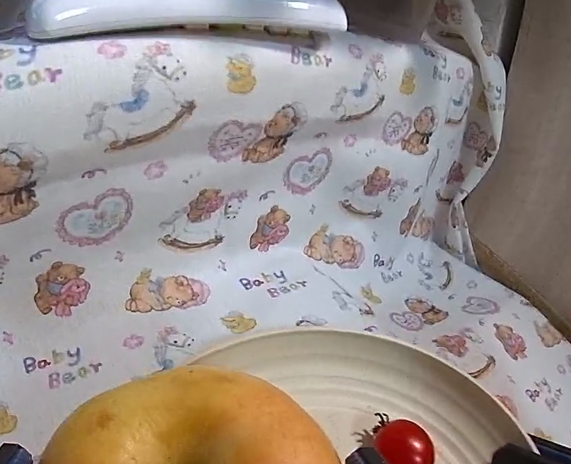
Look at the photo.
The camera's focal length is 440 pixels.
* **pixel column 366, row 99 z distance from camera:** 0.247m
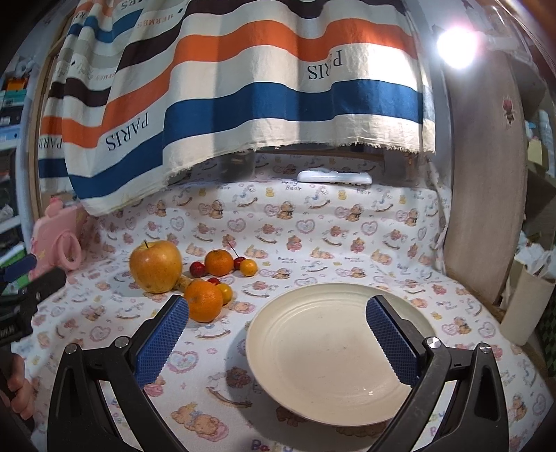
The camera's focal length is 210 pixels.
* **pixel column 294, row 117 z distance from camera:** 0.365m
